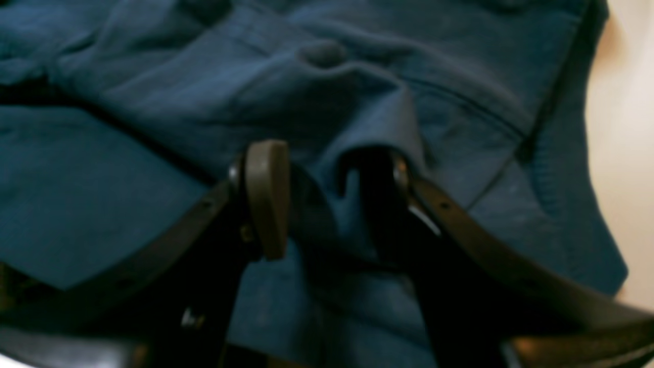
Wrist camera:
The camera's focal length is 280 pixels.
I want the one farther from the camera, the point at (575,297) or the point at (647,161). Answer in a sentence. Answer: Given the point at (575,297) and the point at (647,161), the farther one from the lens is the point at (647,161).
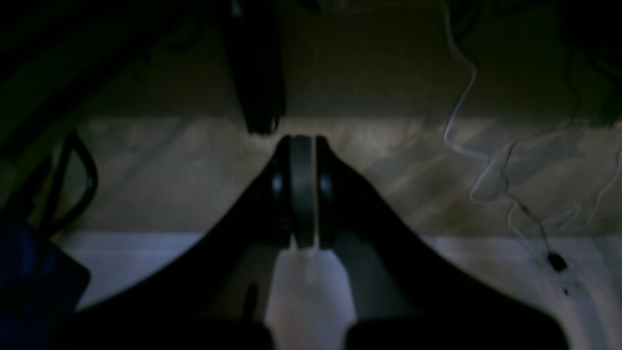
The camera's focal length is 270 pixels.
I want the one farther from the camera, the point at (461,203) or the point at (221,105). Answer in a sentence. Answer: Given the point at (461,203) and the point at (221,105), the farther one from the lens is the point at (461,203).
